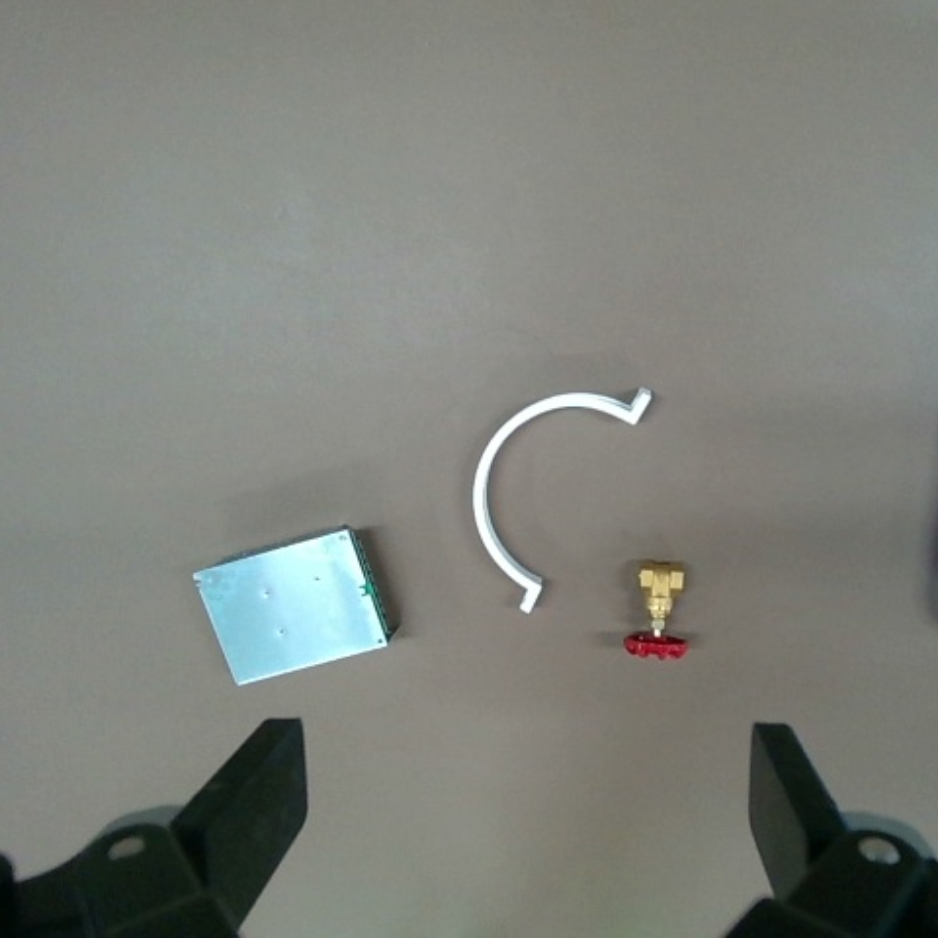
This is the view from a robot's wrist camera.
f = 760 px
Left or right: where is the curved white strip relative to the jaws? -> Right.
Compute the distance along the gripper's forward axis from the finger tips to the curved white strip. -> Approx. 0.425 m.
